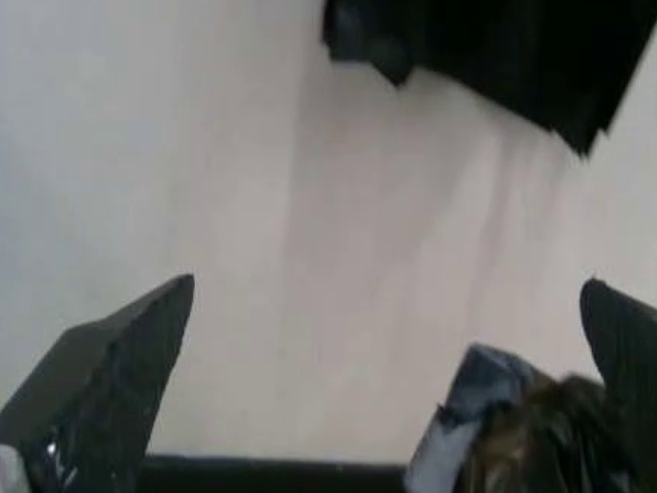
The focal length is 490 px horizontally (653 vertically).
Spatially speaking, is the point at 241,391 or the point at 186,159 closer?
the point at 186,159

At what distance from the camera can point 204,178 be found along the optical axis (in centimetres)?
42.3

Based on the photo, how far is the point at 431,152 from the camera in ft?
1.477

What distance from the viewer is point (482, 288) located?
0.516m

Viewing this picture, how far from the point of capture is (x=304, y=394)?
1.729 ft

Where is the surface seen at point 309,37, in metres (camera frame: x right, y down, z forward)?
(-0.014, -0.123, 0.397)

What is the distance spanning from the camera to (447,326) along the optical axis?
527mm

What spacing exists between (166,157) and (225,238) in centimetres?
7.3

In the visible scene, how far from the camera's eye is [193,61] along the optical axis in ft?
1.274

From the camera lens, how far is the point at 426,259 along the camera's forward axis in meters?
0.491

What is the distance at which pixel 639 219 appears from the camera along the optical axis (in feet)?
1.691

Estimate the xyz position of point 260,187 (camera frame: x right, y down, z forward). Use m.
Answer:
(-0.058, -0.037, 0.435)

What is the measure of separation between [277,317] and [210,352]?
0.072 meters

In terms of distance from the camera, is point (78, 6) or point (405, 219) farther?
point (405, 219)

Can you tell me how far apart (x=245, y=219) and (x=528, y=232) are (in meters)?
0.285

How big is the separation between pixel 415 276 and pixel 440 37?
18.3cm

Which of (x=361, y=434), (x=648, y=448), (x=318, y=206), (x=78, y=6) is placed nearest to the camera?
(x=648, y=448)

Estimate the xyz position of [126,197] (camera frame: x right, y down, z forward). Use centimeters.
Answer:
(-16.8, -3.0, 41.8)

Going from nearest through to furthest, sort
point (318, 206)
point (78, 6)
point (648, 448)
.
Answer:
point (648, 448), point (78, 6), point (318, 206)

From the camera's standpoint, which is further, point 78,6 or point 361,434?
point 361,434

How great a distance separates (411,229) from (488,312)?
5.04 inches

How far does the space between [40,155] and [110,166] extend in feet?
0.167

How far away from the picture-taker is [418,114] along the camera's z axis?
43.6 centimetres
